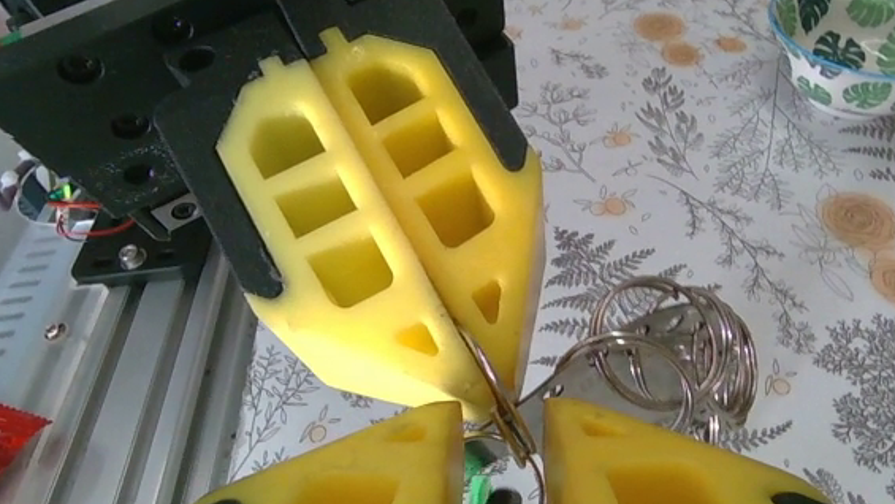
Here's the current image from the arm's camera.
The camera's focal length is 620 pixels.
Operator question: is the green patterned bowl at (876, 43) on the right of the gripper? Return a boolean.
True

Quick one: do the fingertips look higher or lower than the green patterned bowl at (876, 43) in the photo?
Lower.

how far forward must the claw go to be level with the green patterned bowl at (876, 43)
13.4 in.

